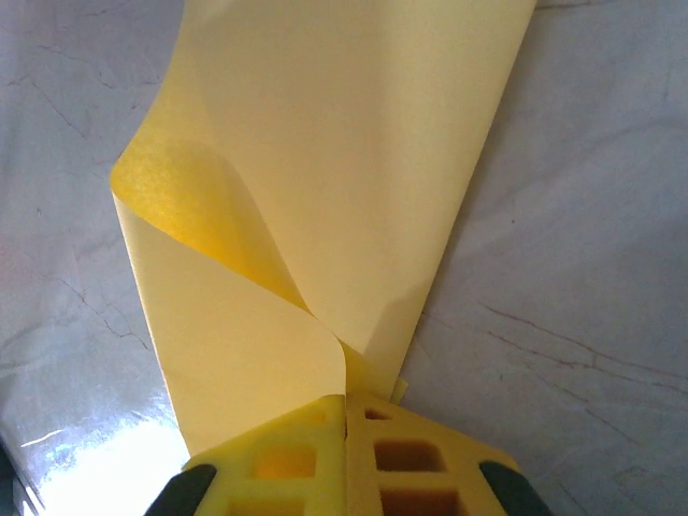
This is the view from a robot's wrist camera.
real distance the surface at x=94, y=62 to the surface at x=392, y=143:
12.9 centimetres
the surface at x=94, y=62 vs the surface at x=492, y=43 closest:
The surface at x=492, y=43
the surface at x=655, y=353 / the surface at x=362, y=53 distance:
7.0 centimetres
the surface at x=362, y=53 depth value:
8.0 centimetres
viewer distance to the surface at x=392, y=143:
7.9 centimetres
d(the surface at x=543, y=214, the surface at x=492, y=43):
2.9 centimetres
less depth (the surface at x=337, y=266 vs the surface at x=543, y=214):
The surface at x=543, y=214
